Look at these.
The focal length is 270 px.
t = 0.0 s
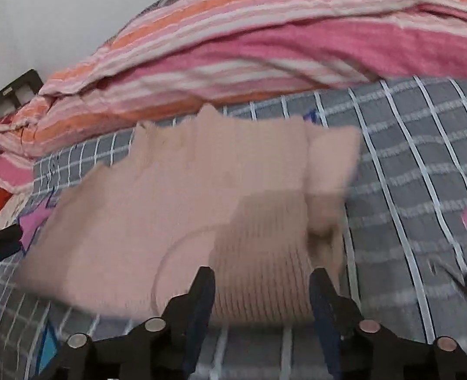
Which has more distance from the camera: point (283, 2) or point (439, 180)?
Point (283, 2).
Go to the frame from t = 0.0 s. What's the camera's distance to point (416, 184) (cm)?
Roughly 19.3 cm.
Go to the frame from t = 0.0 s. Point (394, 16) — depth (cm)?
Estimated at 23.9 cm.
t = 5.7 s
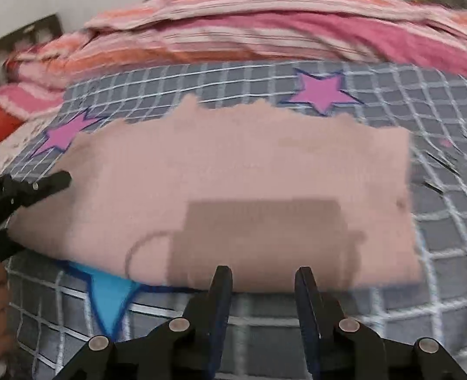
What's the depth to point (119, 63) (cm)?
Looks like 56.4 cm.
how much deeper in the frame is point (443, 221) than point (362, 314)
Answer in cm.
Point (443, 221) sits 2.7 cm further back.
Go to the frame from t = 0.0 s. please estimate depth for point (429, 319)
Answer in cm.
Depth: 11.0 cm.
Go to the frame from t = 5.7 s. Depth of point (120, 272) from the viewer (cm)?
Close to 18.3 cm.
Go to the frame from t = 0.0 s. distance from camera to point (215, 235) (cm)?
20.1 cm, roughly.
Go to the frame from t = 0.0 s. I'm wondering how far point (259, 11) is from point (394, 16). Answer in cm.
Straight line: 17.4 cm.
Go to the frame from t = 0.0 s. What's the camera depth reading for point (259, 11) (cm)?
29.6 cm or so.
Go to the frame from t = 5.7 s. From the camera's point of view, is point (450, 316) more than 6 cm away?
Yes.
